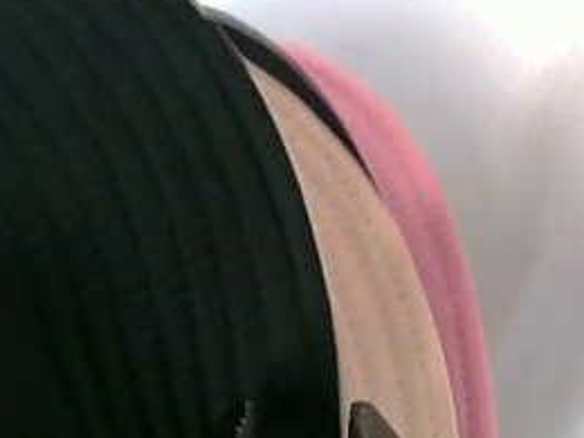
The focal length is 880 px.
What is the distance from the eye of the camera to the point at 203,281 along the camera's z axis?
13.6 centimetres

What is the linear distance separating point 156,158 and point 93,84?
0.016 metres

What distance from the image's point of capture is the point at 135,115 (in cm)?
14.2

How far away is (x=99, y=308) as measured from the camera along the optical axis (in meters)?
0.136

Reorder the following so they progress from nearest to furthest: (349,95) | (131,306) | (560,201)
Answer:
1. (131,306)
2. (560,201)
3. (349,95)

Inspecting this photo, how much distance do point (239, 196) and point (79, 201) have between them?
0.081 feet

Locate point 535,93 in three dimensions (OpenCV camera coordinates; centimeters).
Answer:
(7.7, -3.9, 28.1)

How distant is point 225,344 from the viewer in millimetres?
135

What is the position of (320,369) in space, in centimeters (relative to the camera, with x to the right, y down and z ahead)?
(0.4, 2.3, 13.4)

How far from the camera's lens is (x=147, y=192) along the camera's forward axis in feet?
0.455

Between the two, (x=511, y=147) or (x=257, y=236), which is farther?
(x=511, y=147)

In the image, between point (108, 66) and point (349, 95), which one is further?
point (349, 95)

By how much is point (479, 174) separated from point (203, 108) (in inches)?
6.42

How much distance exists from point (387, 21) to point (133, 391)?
0.712ft

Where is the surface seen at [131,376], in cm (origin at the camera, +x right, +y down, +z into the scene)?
(-2.5, 2.4, 13.5)

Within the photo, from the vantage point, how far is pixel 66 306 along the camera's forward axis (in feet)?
0.449

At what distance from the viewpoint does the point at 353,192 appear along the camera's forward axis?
0.153 m

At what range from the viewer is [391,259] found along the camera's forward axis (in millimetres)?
152

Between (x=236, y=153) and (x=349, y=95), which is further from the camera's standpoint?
(x=349, y=95)

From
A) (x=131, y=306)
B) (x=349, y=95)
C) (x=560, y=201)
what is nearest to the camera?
(x=131, y=306)

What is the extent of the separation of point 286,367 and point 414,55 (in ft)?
0.649

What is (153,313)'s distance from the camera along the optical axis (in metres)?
0.135

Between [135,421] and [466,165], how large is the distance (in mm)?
183
